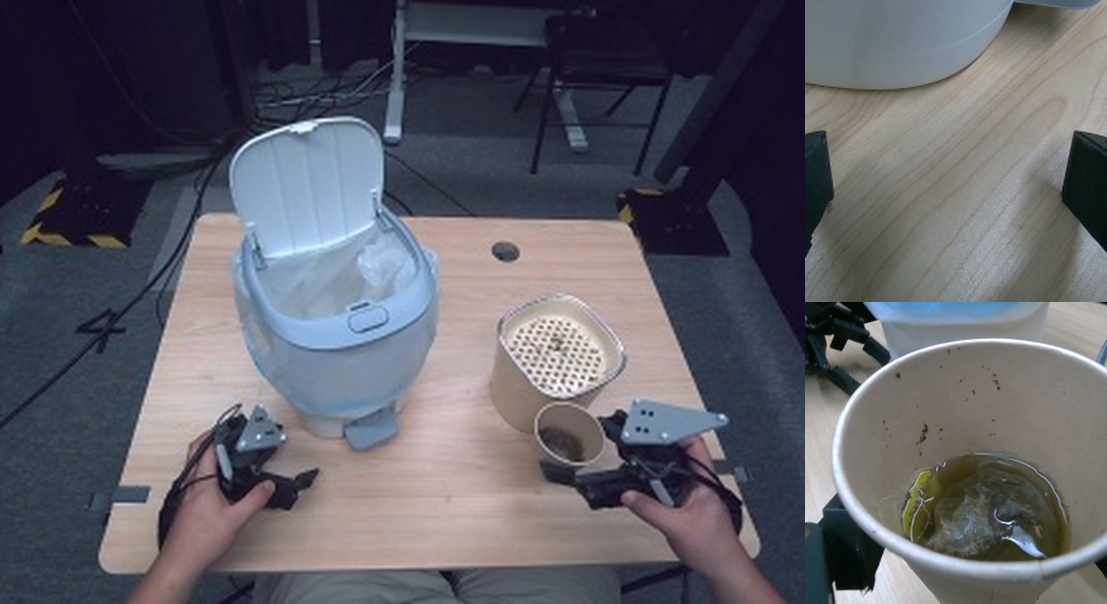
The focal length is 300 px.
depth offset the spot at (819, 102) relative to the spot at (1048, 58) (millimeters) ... -20
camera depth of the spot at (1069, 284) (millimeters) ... 94
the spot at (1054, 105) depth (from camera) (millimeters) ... 124
